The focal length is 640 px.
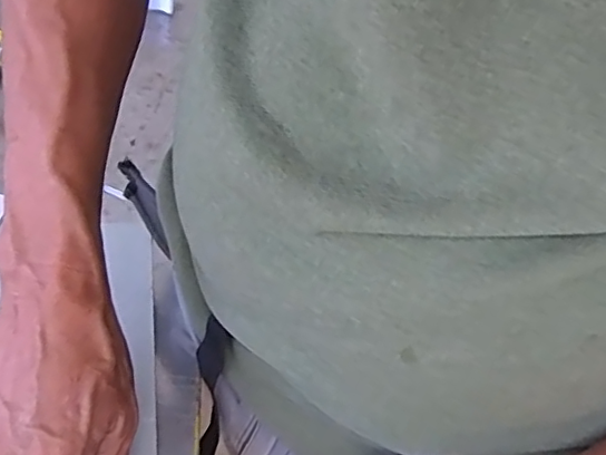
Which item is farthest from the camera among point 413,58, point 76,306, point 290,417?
point 290,417

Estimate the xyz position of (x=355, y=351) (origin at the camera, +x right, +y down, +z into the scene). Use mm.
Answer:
(19, 48, 249)

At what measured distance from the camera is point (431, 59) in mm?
194

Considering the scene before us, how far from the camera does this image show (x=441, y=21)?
188 millimetres

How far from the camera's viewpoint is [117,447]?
29.6 centimetres

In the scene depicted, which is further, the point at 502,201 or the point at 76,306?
the point at 76,306

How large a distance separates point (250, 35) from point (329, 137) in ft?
0.181

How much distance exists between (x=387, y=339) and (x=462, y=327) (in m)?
0.027

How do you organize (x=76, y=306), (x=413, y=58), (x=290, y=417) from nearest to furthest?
(x=413, y=58), (x=76, y=306), (x=290, y=417)

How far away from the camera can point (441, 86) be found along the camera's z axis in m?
0.197

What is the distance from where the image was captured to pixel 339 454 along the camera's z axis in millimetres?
361

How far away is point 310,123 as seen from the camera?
234 mm

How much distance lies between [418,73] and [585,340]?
11.2cm

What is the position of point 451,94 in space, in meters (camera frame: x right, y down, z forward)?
(0.043, -0.039, 0.198)

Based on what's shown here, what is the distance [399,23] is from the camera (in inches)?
7.52

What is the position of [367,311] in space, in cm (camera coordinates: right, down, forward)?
(2.2, 3.1, 23.8)

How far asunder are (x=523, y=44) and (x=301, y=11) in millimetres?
85

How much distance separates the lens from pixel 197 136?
0.869 ft

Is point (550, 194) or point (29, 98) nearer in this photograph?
point (550, 194)

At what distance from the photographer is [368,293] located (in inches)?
9.25

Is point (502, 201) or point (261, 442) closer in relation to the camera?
point (502, 201)

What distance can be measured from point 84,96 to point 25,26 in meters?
0.045

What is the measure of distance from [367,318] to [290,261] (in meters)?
0.036
